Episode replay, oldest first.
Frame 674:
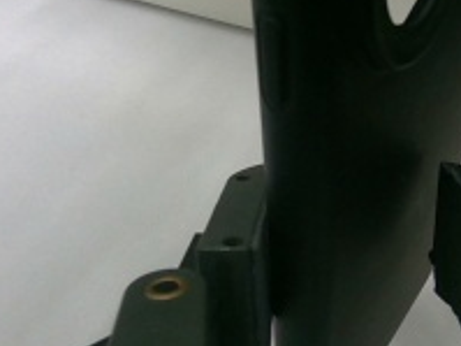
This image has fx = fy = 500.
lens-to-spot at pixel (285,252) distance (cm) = 7.5
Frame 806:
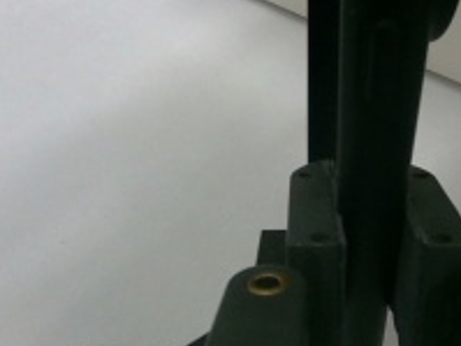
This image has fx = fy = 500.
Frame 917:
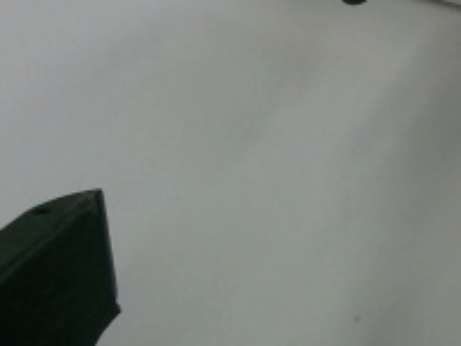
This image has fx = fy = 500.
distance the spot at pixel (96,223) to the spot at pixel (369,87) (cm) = 21.5
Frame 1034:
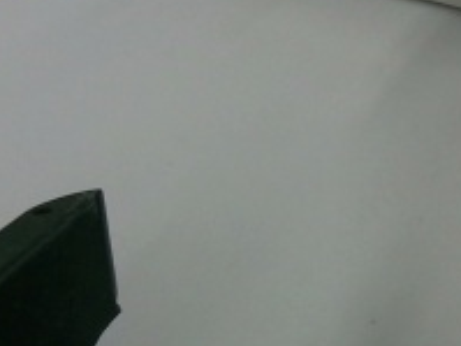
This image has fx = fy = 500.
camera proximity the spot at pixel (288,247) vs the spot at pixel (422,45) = spot at pixel (288,247)
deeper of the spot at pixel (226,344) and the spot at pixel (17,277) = spot at pixel (226,344)
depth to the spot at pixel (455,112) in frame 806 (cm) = 26.0
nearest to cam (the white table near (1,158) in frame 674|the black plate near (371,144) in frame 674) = black plate
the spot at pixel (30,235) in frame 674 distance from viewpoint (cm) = 20.7
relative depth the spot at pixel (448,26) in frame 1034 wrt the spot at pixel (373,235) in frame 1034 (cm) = 9.5
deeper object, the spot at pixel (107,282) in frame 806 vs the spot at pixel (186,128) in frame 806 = spot at pixel (186,128) in frame 806
